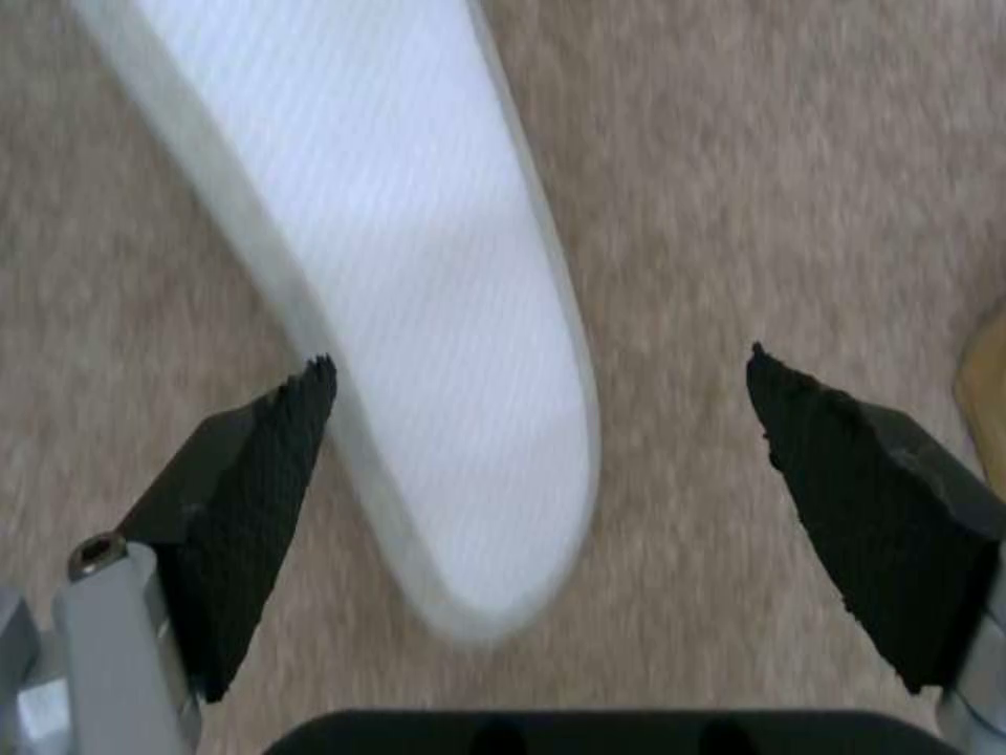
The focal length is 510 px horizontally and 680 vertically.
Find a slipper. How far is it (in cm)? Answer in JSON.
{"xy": [420, 262], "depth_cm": 15.1}
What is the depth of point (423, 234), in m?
0.153
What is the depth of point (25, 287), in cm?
14.1
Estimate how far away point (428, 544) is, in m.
0.147
